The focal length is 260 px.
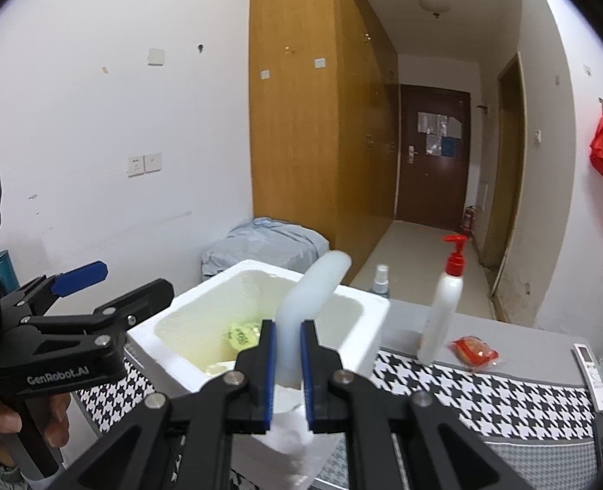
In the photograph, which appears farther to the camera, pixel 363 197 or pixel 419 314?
pixel 363 197

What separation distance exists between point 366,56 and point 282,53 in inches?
29.88

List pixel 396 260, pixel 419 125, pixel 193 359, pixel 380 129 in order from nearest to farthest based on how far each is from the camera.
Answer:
pixel 193 359
pixel 380 129
pixel 396 260
pixel 419 125

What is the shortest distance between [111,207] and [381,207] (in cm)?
251.8

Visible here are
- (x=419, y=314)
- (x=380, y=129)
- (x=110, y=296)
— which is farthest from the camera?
(x=380, y=129)

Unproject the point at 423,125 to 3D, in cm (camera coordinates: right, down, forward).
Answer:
(174.9, -171.4, 311.9)

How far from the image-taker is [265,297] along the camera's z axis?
0.975 ft

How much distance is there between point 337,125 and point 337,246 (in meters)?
0.717

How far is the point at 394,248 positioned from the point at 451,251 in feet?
2.441

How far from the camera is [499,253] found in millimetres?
2147

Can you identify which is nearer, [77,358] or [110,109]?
[77,358]

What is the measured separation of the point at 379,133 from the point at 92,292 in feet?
8.003

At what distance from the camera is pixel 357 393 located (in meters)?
0.064

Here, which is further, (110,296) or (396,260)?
(396,260)

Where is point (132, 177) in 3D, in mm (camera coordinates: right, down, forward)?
(-727, -304, 926)

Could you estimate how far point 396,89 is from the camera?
293.7 centimetres

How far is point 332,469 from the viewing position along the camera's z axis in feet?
0.660

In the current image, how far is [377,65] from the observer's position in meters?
1.886

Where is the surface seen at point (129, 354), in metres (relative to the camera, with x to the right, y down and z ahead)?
(-0.294, 0.185, 0.343)

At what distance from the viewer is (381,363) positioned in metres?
0.356

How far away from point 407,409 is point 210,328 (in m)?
0.231

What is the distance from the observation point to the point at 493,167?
2.191 m

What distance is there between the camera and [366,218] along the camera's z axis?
216.4cm
